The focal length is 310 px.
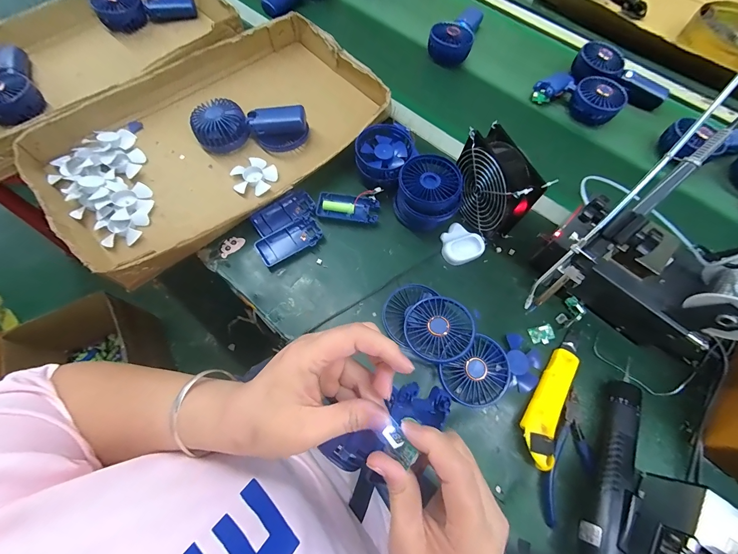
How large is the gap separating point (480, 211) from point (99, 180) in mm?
563

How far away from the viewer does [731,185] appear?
1.791 feet

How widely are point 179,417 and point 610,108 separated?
2.547 feet

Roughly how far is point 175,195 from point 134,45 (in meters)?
0.444

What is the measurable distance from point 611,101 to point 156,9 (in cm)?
88.9

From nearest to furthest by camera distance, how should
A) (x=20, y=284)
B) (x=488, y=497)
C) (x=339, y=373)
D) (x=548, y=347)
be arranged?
(x=488, y=497) → (x=339, y=373) → (x=548, y=347) → (x=20, y=284)

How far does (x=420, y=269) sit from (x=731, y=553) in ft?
1.295

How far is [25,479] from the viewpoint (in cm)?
18.5

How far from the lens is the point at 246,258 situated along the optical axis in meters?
0.458

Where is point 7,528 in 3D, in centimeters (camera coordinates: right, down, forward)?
(-17.2, 11.9, 14.9)

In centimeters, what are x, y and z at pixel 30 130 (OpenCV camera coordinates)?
(-49.2, -21.2, 45.6)

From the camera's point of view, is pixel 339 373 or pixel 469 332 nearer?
pixel 339 373

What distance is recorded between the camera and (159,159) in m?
0.511

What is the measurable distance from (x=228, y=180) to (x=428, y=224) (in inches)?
12.90

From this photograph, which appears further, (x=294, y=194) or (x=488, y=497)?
(x=294, y=194)

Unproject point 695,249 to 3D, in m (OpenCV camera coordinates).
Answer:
(0.413, -0.035, 0.398)

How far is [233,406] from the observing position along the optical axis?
0.701 feet

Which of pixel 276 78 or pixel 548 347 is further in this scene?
pixel 276 78

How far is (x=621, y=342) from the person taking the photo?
42.5 cm

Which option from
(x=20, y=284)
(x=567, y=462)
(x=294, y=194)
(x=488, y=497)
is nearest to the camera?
(x=488, y=497)

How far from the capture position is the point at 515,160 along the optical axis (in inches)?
16.02

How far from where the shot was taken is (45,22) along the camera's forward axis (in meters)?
0.589

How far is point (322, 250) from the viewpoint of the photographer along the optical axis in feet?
1.539
